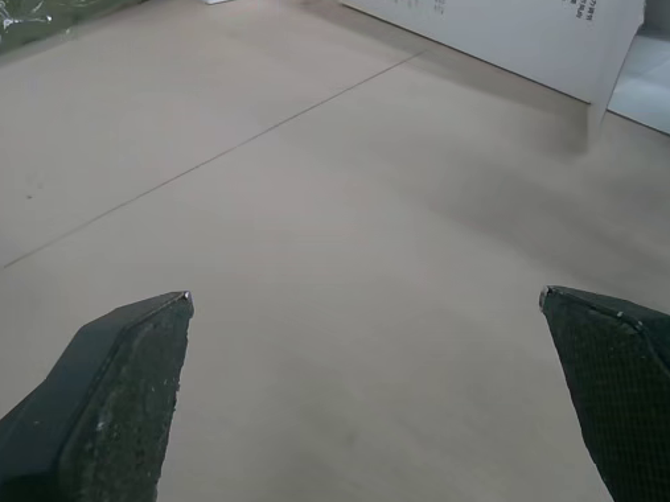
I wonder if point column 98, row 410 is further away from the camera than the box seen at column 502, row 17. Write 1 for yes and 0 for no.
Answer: 0
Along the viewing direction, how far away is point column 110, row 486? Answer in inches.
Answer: 2.5
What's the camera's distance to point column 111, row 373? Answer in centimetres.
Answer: 6.6
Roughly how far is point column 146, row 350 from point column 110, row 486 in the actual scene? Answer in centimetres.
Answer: 2.0
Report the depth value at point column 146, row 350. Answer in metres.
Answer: 0.077
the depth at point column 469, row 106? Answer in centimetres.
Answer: 31.9
